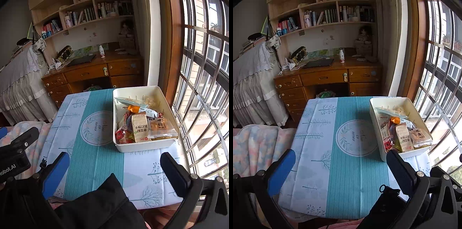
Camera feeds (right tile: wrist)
Q1. How far from the camera would you say pixel column 375, row 189 is? (in mm)
A1. 319 millimeters

Q2. How far away from the viewer does the tan biscuit pack seen at column 403, row 139 sit? (in mm)
A2. 372 millimeters

Q3. Assess if the white plastic bin seen at column 390, row 101 is at a larger distance from the camera than the wooden desk seen at column 330, row 77.
A3. no

